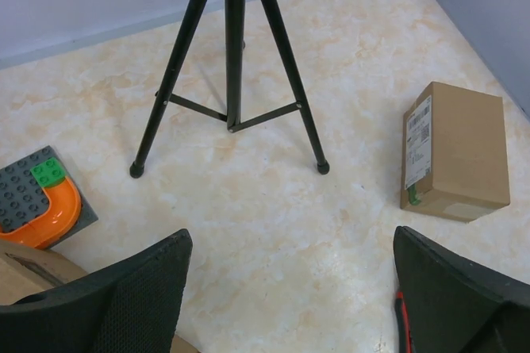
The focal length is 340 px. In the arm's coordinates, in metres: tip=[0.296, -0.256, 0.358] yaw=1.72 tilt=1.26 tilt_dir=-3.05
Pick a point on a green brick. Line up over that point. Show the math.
Green brick: at (49, 174)
Spot straight below the gripper: (251, 297)
Offset right in the image ≈ -0.269 m
Offset up in the image ≈ 0.145 m
Image right, in the arm's axes = (cos(yaw), sin(yaw)) = (cos(1.72), sin(1.72)) = (-0.149, 0.989)
Image up, in the arm's axes = (-sin(yaw), cos(yaw)) = (-0.989, -0.149)
Move = offset right * image right + offset up * image up = -0.269 * (-0.149, 0.989) + 0.145 * (-0.989, -0.149) = (-0.103, -0.288) m
Target = tip + move = (0.296, -0.256) + (-0.103, -0.288) = (0.193, -0.544) m
Length of the move = sqrt((-0.103)^2 + (-0.288)^2) = 0.306 m
Already lined up (within 0.02 m)? 0.306 >= 0.02, so no
